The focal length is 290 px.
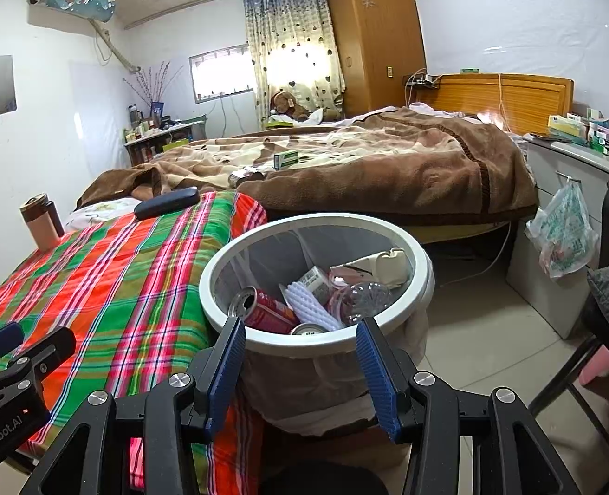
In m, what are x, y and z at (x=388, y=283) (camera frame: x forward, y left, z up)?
(0.285, -0.087, -0.036)

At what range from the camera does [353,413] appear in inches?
9.12

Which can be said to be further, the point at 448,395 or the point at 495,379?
the point at 495,379

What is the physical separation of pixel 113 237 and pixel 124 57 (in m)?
2.748

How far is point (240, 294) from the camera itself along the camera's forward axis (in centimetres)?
31.8

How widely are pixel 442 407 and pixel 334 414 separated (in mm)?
209

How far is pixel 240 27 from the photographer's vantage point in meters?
2.156

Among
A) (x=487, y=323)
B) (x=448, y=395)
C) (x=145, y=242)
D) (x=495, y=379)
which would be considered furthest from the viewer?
(x=487, y=323)

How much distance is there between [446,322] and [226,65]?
2.842 meters

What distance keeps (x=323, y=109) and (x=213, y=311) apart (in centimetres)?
255.7

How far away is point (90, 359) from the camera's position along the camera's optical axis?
195 mm

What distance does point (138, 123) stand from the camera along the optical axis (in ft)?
7.464

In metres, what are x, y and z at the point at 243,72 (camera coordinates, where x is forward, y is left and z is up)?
(2.409, 0.587, 1.735)

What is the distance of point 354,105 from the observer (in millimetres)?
2313

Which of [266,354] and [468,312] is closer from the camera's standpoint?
[266,354]

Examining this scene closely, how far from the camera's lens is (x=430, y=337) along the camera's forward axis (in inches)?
30.63

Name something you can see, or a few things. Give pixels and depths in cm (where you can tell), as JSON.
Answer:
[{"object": "plaid-covered table", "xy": [119, 290], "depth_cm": 29.5}, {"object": "red can", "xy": [270, 313], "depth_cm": 29.8}, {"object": "plastic bag", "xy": [565, 234]}, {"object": "white-rimmed trash bin", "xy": [421, 257], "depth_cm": 27.0}, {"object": "small carton", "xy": [316, 282], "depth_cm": 37.1}, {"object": "clear plastic bottle", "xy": [363, 297]}]

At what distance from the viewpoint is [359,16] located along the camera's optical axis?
1.605 m
